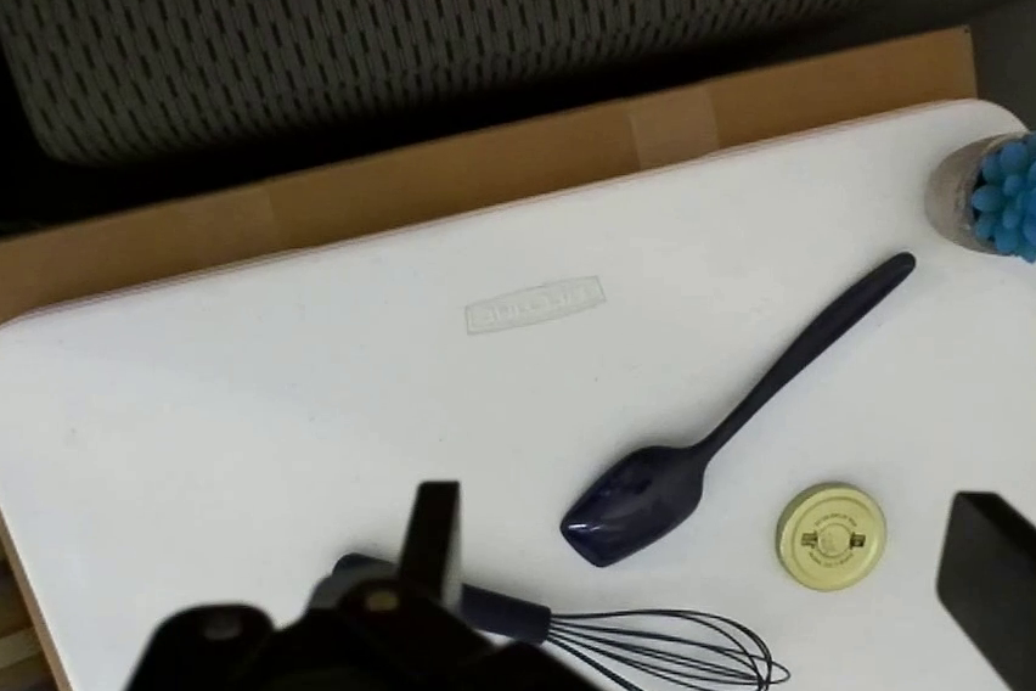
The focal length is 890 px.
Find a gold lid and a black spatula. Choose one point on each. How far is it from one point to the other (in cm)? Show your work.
Gold lid: at (833, 520), depth ≈ 53.3 cm
Black spatula: at (638, 501), depth ≈ 50.2 cm
Offset in the image plane ≈ 12.0 cm
Depth offset = 53.3 − 50.2 = 3.1 cm
Straight-line distance = √(offset in the image plane² + depth offset²) = √(12.0² + 3.1²) = 12.4 cm
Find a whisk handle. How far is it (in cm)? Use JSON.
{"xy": [493, 611], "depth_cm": 50.8}
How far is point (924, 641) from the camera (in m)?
0.578
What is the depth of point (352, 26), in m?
0.497
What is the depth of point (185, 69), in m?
0.488
